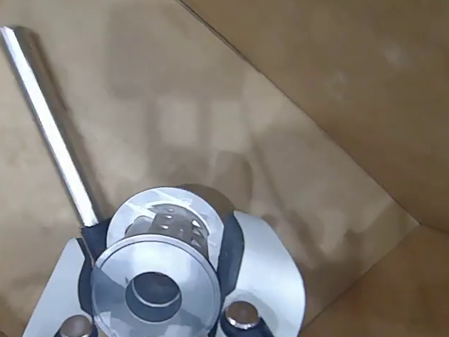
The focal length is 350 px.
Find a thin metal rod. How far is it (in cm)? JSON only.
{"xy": [26, 57], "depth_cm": 17.9}
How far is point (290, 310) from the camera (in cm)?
9.2
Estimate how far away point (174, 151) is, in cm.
20.0
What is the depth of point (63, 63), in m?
0.190
